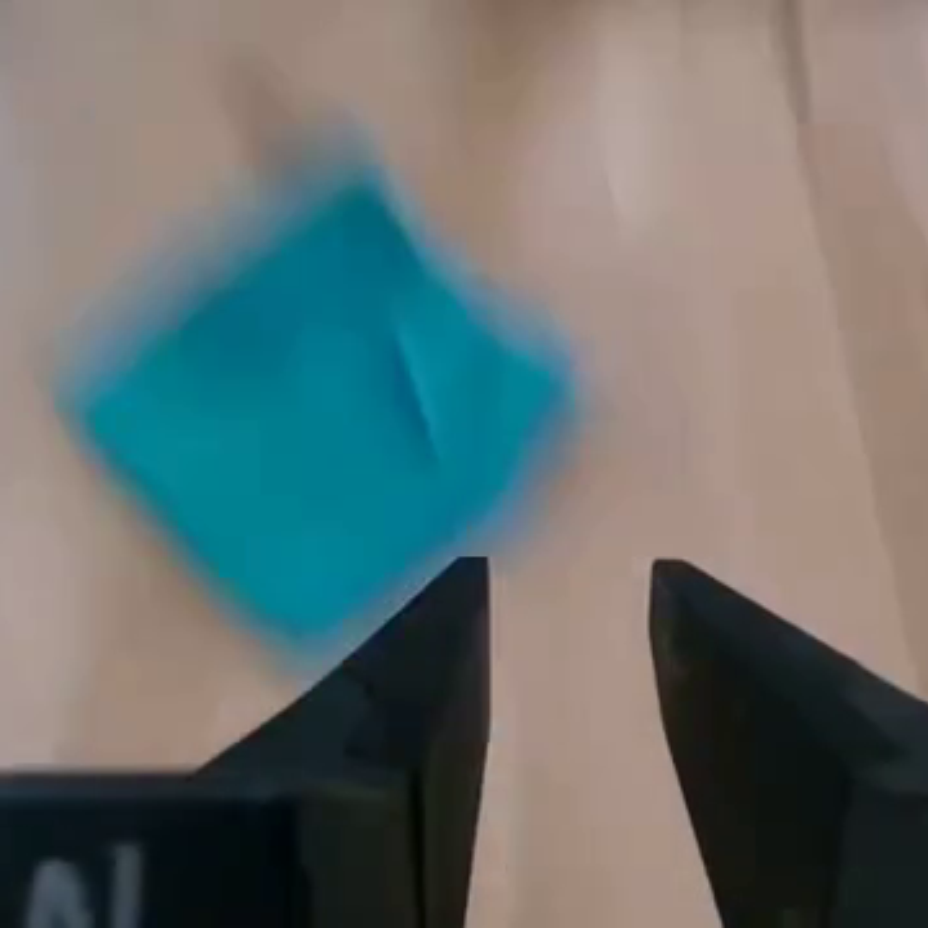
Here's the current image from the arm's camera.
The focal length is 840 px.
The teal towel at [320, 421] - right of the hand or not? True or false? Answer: false
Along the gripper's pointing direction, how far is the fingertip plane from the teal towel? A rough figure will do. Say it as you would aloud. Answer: one hundred eighty-four millimetres
